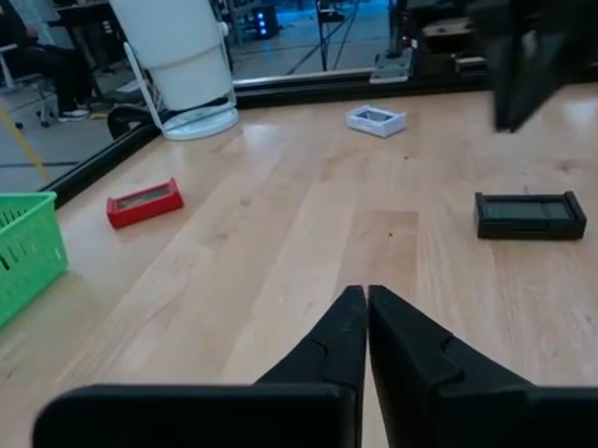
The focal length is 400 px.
Operator: the depth at pixel 305,227?
Robot: 305 mm
Operator: Which one is more in the foreground, pixel 173,222 or pixel 341,120?
Robot: Pixel 173,222
Operator: how far behind pixel 192,151, depth-wise, is pixel 65,88?
Robot: 3343 mm
Operator: Is the separation between pixel 219,149 and the camera under 220 mm? (yes/no)
Robot: No
Operator: Is pixel 237,102 less than 1000 mm out from the lens? (yes/no)
Robot: Yes
Operator: Give me the direct distance from pixel 219,149 to pixel 192,151.
Robot: 35 mm
Operator: Q: distance between pixel 305,227 and pixel 173,222?
Robot: 118 mm
Operator: How far does pixel 237,102 sit from pixel 65,88?
Robot: 3977 mm
